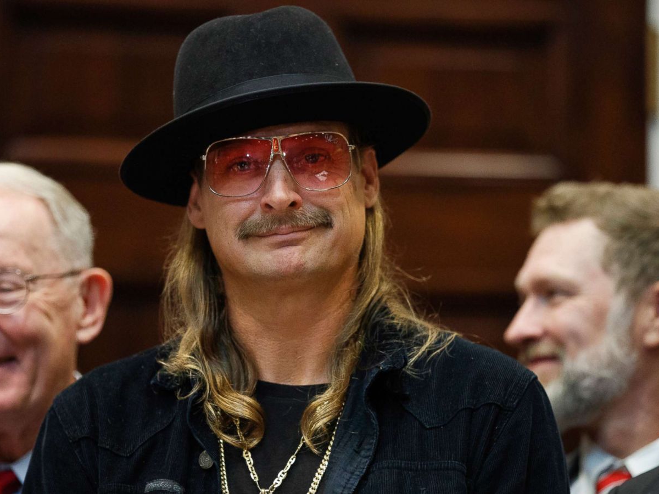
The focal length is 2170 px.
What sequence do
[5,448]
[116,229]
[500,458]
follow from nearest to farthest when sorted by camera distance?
[500,458] → [5,448] → [116,229]

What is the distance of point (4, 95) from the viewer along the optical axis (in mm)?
6977

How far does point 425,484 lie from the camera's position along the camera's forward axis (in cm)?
408

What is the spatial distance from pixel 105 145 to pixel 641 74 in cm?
181

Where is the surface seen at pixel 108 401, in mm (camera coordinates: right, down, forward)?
(-459, 321, 4494)

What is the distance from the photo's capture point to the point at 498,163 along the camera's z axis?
284 inches

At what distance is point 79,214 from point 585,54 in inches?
83.1

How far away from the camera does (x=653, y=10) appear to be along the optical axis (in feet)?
24.6

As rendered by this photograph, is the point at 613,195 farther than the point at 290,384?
Yes

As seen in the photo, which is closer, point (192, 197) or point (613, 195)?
point (192, 197)

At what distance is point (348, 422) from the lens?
14.1 feet

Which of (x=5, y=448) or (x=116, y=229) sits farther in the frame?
(x=116, y=229)

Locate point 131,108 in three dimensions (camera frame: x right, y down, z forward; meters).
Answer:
(-0.64, -0.45, 7.04)

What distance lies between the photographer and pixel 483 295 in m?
7.17

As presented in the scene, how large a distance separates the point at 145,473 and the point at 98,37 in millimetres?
3002

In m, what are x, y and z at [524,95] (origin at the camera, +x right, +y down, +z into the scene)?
(0.66, -0.51, 7.29)

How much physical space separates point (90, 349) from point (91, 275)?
4.19ft

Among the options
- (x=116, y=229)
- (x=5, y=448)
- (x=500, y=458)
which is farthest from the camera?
(x=116, y=229)

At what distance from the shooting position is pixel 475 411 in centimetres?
424

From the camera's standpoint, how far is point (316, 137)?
445 centimetres

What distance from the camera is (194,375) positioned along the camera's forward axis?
4508mm

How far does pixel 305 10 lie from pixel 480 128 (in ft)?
8.64

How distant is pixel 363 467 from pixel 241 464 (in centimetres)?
29
